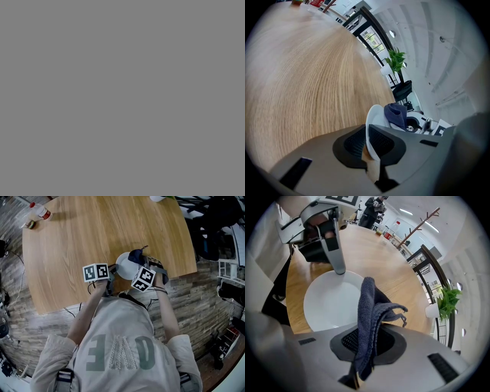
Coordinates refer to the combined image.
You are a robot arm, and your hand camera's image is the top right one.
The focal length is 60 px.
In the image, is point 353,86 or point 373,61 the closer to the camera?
point 353,86

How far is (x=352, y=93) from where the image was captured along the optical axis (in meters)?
0.12

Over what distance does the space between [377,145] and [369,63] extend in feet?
1.13

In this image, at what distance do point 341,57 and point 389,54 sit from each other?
477mm

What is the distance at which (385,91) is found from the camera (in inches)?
13.51

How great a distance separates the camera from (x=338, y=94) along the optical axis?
0.09 meters

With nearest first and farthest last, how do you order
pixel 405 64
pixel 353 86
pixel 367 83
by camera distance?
pixel 353 86 → pixel 367 83 → pixel 405 64

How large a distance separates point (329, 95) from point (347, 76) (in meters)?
0.06

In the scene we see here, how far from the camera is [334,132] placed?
0.204ft

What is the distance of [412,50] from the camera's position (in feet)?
9.66

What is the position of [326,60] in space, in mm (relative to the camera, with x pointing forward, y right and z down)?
(87, -78, -73)

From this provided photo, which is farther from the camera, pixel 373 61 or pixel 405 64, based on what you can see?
pixel 405 64

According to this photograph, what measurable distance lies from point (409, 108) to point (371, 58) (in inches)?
133.51

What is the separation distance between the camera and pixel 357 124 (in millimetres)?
98

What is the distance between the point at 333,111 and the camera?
0.07 metres

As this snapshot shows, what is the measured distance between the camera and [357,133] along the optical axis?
0.07 m

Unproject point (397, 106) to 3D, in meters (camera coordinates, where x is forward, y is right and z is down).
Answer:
(0.169, 0.095, 0.028)

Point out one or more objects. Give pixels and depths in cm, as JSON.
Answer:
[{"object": "cloth", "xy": [396, 115], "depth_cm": 15.1}]
